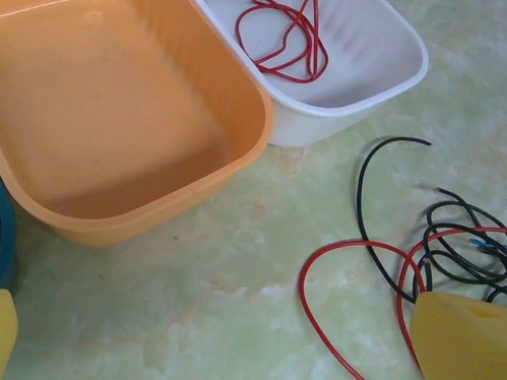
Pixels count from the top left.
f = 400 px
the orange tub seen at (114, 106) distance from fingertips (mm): 234
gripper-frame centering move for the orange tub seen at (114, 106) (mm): left 77, then down 39
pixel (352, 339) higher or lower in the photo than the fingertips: lower
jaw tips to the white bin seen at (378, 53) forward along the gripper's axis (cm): 28.9
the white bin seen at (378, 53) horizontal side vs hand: right
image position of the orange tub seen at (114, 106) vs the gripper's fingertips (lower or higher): higher
